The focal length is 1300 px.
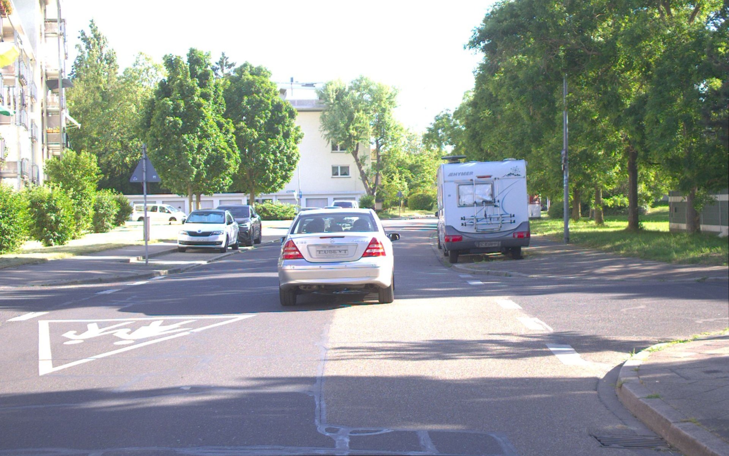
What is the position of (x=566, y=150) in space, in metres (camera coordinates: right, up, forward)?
(6.67, 2.36, 42.45)

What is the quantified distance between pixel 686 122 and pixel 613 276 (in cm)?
675

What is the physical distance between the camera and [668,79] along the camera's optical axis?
3237 centimetres

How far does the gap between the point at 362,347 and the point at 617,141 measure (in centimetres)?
2582

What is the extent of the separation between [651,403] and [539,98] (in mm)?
25741

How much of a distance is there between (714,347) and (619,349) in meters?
1.12

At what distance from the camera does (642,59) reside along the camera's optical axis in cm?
3498

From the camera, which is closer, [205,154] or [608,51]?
[608,51]

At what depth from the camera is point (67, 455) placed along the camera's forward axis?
322 inches

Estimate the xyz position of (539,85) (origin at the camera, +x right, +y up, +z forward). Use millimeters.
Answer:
(4795, 3687, 35116)

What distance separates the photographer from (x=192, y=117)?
237ft

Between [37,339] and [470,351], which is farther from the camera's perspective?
[37,339]

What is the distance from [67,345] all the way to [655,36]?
70.0 feet

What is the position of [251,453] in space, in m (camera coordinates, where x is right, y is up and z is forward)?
(-0.69, -1.44, 8.19)

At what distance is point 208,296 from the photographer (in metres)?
22.2

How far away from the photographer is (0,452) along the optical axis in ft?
27.4

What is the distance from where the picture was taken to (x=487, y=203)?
111 ft

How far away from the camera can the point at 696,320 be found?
16565 millimetres

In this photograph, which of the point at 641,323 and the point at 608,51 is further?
the point at 608,51

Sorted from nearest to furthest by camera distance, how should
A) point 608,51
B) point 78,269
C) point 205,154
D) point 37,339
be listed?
point 37,339
point 78,269
point 608,51
point 205,154

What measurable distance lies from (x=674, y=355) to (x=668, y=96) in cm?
2069

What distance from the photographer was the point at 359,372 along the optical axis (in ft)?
38.9

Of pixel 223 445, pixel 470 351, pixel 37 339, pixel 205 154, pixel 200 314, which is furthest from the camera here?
pixel 205 154
